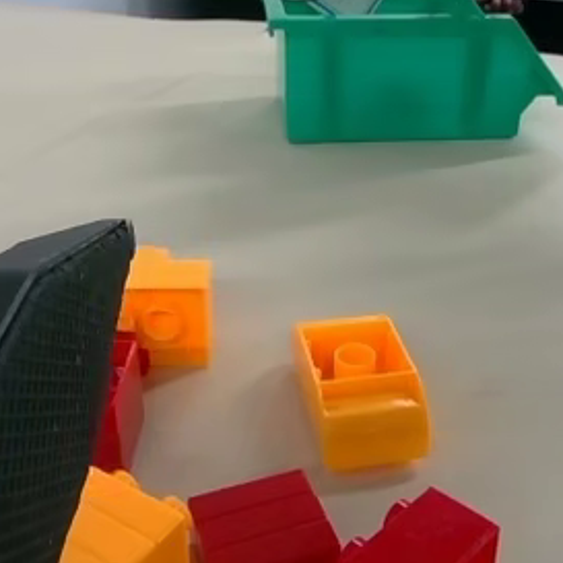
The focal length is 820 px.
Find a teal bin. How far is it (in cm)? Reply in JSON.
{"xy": [469, 60], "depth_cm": 45.0}
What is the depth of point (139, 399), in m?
0.243
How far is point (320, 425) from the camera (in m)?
0.230
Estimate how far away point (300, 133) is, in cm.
47.0
